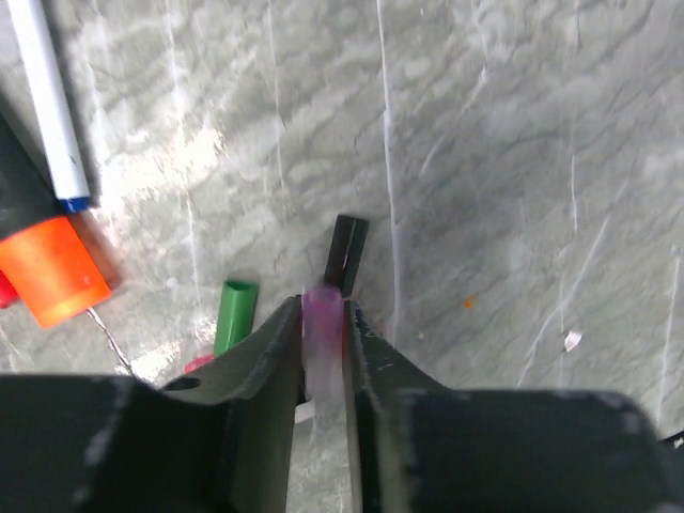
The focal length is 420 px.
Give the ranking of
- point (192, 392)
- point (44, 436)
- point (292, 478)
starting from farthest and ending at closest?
1. point (292, 478)
2. point (192, 392)
3. point (44, 436)

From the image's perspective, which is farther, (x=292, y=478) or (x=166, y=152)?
(x=292, y=478)

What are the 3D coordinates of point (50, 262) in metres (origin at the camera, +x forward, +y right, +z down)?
(0.141, -0.099, 0.001)

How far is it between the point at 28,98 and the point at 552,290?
0.701 feet

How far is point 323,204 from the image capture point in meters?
0.161

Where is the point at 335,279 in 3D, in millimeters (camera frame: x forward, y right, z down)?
(161, -2, 8)

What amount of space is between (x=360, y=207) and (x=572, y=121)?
3.57 inches

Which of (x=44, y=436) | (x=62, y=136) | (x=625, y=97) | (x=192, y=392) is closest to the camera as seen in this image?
(x=44, y=436)

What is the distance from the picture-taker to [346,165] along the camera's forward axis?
15.9cm

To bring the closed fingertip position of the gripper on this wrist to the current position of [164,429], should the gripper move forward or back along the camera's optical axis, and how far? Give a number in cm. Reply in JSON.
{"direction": "back", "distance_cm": 10.5}

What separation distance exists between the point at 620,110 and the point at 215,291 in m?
0.176

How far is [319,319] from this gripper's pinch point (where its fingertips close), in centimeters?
0.7

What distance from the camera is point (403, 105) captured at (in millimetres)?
157

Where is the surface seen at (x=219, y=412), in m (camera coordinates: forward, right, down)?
(0.060, -0.017, 0.022)

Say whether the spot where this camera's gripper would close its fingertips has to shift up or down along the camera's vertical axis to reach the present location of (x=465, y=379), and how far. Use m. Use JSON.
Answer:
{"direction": "down", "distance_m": 0.035}

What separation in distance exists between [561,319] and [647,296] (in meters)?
0.041

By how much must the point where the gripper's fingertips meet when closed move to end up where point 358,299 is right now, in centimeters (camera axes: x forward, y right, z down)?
(2.2, 1.3, -0.1)

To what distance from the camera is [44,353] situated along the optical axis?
0.163 metres

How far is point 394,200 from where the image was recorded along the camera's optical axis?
16.4cm

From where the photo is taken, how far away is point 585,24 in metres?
0.157

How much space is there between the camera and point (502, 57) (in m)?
0.156

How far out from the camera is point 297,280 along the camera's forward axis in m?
0.167

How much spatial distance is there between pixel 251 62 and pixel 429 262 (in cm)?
10.1

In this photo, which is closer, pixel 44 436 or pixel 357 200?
pixel 44 436

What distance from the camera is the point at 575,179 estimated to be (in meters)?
0.169

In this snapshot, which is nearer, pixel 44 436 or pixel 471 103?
pixel 44 436

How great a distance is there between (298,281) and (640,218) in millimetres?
147
